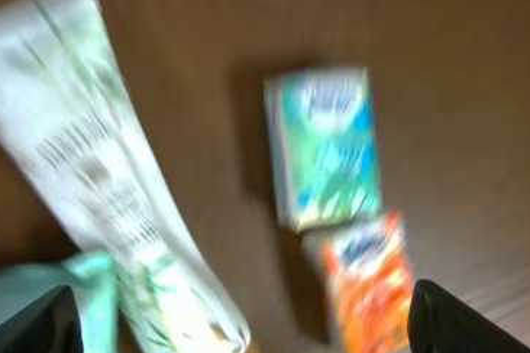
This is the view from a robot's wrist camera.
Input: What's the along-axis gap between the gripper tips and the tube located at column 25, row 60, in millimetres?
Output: The tube located at column 25, row 60 is 95 millimetres ahead.
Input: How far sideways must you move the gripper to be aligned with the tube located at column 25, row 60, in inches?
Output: Around 3.2 inches left.
